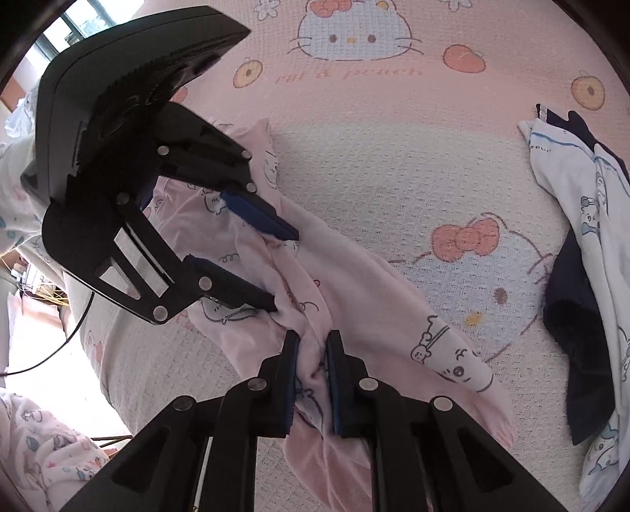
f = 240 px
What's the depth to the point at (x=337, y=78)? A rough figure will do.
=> It's 10 in away.
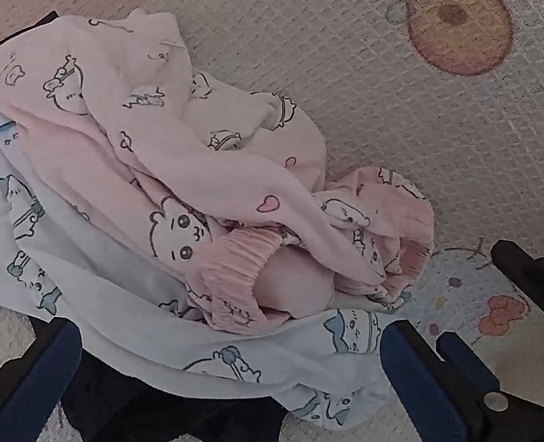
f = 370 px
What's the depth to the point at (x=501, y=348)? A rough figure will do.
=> It's 10 in away.
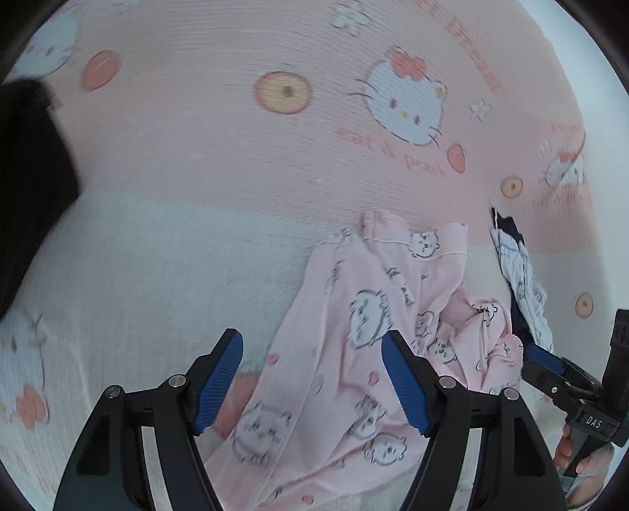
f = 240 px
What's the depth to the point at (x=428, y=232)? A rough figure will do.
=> It's 10 in away.
